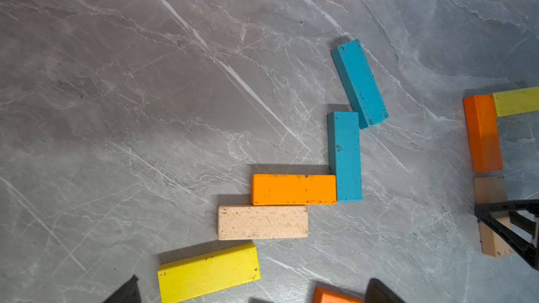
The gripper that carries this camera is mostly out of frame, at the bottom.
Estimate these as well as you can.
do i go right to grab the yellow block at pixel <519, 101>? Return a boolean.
True
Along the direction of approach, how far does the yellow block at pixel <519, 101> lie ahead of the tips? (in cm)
23.2
